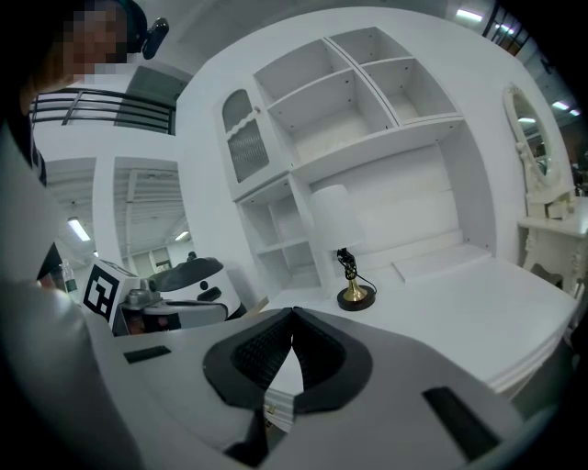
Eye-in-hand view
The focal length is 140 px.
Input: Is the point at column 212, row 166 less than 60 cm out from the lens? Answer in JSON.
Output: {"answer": false}
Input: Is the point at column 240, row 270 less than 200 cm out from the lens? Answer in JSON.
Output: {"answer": true}
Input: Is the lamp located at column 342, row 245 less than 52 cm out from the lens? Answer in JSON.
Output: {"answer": true}
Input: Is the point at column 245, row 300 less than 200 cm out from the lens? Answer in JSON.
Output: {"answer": true}
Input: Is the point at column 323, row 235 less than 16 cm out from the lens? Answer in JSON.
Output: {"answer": false}
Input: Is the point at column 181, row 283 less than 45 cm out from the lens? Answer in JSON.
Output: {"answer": false}
